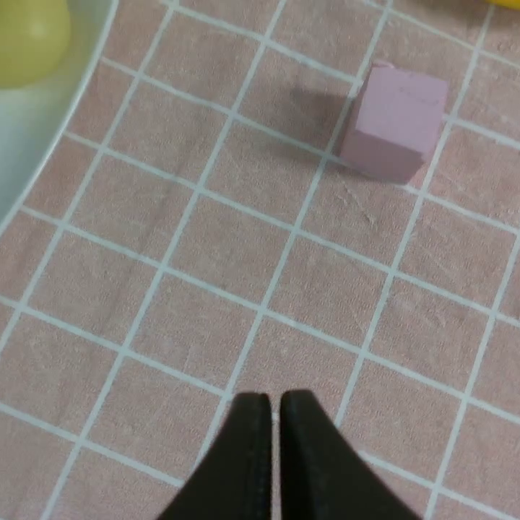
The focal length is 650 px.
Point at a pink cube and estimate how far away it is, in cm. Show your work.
Position in the image: (396, 118)
Edge pixels: (378, 179), (410, 71)
Size in pixels = sqrt((410 - 378)^2 + (179 - 71)^2) = 113 px
True size ≈ 4.9 cm
Distance = focal length * true size / size in pixels = 650 * 4.9 / 113 = 28.2 cm
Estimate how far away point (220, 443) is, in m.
0.095
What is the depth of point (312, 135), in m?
0.308
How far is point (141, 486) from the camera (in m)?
0.268
